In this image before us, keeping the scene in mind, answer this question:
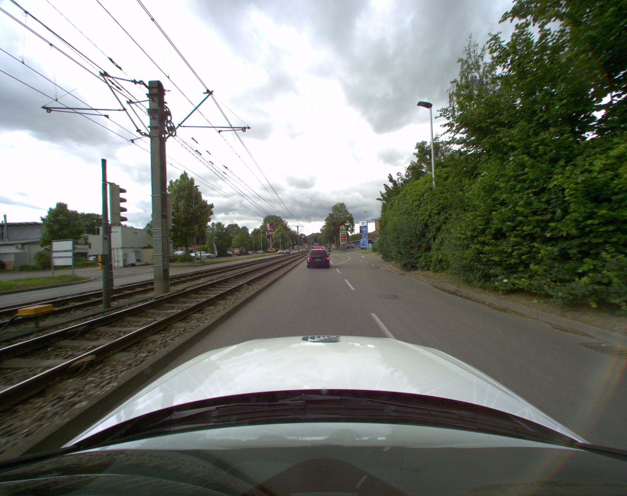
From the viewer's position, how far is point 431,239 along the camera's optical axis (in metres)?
11.5

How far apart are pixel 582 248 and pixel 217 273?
51.3ft

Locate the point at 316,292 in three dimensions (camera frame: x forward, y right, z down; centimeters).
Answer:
(800, -5, 155)

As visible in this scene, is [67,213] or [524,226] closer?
[524,226]

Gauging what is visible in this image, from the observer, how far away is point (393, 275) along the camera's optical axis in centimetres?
1223

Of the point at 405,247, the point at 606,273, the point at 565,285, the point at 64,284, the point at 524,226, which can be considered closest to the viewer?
the point at 606,273

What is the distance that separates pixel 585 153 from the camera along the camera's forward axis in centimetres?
431

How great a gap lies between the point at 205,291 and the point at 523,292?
971 cm

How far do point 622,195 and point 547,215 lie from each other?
1057 mm

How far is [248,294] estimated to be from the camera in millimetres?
7136

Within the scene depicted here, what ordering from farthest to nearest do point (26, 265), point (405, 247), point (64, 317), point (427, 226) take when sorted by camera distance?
point (26, 265), point (405, 247), point (427, 226), point (64, 317)

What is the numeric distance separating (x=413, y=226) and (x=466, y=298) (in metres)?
5.60

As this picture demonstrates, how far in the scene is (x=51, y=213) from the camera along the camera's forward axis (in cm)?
3662

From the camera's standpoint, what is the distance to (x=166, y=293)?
813 cm

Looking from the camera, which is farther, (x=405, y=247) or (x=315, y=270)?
(x=315, y=270)

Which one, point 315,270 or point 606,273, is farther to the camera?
point 315,270

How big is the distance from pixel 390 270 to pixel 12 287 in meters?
20.9

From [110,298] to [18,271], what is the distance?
151 ft

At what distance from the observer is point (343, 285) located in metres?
9.48

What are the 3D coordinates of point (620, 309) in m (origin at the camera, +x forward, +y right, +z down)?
(4.19, 5.41, 1.10)

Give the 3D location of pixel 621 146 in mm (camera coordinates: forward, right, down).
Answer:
(3849, 4982, -1621)

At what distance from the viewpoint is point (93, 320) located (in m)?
5.24

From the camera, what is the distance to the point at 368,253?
42.3m
